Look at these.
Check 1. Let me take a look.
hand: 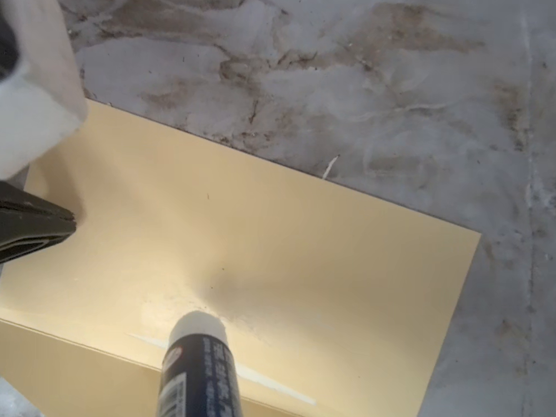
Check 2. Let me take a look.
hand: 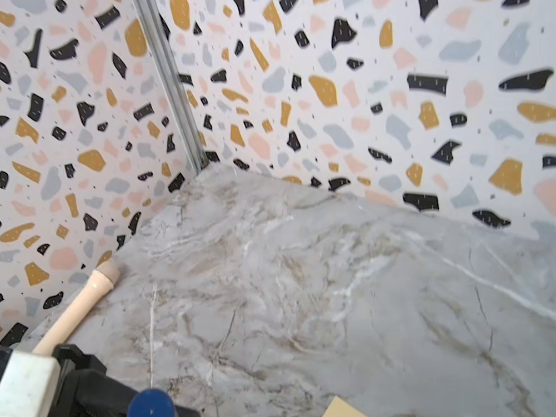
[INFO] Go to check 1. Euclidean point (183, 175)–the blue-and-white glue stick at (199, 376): 102 millimeters
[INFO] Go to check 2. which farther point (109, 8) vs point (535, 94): point (109, 8)
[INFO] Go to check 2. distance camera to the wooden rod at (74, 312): 609 millimeters
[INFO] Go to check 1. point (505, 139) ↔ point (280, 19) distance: 124 millimeters
